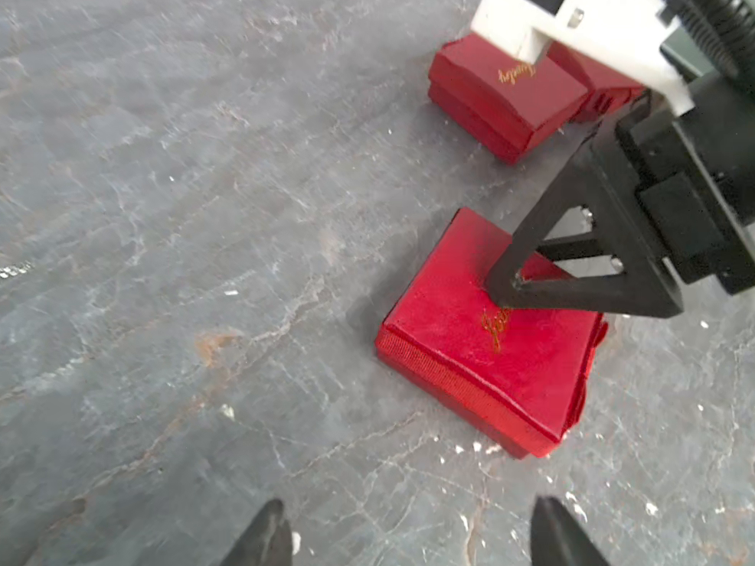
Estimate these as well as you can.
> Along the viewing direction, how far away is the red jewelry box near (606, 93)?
38.8 cm
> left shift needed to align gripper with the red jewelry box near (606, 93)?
No
